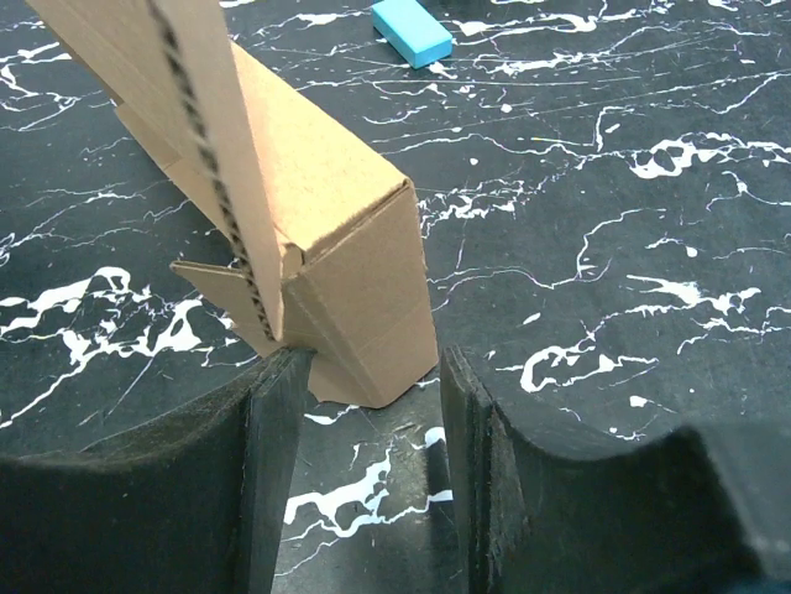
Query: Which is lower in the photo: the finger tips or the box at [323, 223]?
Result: the finger tips
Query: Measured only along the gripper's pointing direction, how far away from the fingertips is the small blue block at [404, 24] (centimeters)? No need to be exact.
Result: 26 centimeters
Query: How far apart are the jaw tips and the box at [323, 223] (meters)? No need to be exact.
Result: 0.06 meters
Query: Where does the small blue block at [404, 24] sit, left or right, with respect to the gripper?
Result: right
